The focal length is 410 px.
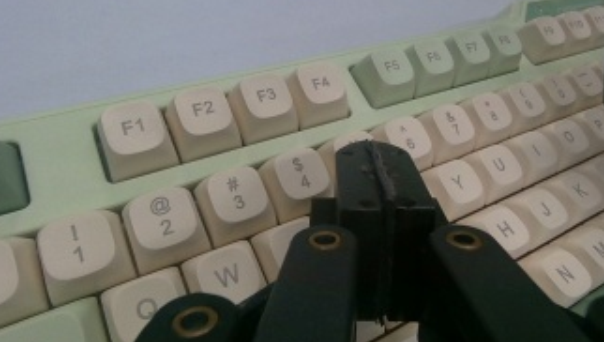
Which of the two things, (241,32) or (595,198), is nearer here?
(595,198)

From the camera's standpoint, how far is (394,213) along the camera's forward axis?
0.07 metres

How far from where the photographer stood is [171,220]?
101 millimetres

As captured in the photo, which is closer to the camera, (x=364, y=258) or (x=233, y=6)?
(x=364, y=258)

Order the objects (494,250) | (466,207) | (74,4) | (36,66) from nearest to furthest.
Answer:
(494,250)
(466,207)
(36,66)
(74,4)

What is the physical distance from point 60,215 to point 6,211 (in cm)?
1.2

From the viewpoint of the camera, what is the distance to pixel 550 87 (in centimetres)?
15.3

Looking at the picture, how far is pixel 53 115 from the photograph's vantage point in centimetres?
11.7

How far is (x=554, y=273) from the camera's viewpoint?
0.377 ft

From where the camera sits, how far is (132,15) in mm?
188

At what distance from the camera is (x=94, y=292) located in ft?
0.31

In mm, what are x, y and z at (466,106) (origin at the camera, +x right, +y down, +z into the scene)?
(58, -23, 140)

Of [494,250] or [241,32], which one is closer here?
[494,250]

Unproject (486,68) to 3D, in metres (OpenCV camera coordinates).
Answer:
(0.072, -0.040, 0.155)

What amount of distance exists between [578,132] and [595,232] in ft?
0.14

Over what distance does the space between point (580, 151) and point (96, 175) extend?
161mm

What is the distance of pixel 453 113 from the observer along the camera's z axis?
136 millimetres

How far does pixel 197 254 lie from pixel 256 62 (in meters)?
0.11

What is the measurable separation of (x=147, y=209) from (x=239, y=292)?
0.03m

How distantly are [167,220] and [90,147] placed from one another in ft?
0.11

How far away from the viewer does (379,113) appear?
140 mm

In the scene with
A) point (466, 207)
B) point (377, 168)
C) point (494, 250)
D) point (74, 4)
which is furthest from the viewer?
point (74, 4)

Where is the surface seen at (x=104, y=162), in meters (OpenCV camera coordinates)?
(-0.053, -0.002, 0.113)
